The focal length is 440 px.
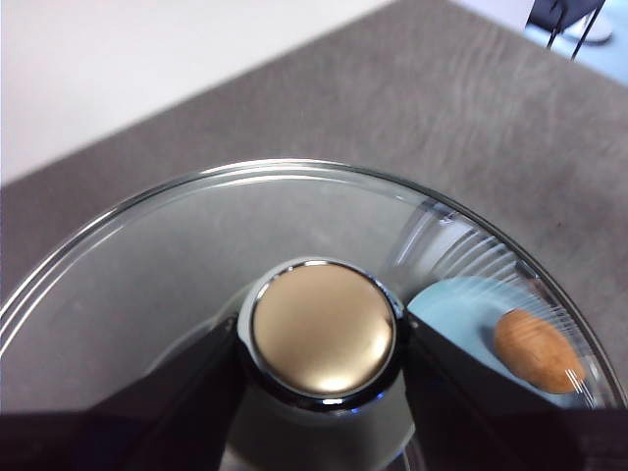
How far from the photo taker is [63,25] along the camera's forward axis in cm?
52.1

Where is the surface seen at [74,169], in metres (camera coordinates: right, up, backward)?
(-0.341, 0.092, -0.618)

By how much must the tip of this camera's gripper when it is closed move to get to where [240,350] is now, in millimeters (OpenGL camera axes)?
(-20, -2, 19)

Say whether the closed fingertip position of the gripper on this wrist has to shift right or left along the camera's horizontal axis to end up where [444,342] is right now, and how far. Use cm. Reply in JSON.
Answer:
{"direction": "right", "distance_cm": 3.0}

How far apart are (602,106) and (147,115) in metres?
0.730

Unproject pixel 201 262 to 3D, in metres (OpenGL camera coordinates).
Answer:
(-0.139, -0.031, -0.518)

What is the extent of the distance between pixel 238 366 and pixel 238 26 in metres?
0.695

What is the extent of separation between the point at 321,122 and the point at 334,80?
10.8cm

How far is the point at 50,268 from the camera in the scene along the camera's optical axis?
19.6 centimetres

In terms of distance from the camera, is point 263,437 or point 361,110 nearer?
point 263,437

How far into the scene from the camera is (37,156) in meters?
0.604

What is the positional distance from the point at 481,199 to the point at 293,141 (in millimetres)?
281

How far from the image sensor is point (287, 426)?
0.372 feet

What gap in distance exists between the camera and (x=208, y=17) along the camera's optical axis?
0.651 meters

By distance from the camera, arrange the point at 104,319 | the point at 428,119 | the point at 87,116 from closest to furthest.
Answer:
1. the point at 104,319
2. the point at 87,116
3. the point at 428,119

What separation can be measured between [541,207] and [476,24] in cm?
45.8

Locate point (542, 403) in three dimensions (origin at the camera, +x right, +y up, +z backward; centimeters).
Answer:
(3.9, -3.0, -8.0)

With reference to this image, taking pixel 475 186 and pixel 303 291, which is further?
pixel 475 186

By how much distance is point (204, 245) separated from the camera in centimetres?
52.9

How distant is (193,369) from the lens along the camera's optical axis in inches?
3.73

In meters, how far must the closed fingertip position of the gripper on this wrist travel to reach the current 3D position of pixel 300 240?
0.409

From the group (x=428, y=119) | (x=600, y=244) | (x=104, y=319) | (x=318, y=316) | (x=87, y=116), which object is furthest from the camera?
(x=428, y=119)

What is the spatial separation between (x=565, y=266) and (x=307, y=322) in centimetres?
54.2

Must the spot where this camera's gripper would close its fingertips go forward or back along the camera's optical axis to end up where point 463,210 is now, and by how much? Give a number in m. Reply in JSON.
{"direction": "forward", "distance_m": 0.094}

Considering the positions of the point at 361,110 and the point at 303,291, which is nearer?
the point at 303,291

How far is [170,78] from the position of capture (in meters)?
0.673

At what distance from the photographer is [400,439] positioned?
0.125 m
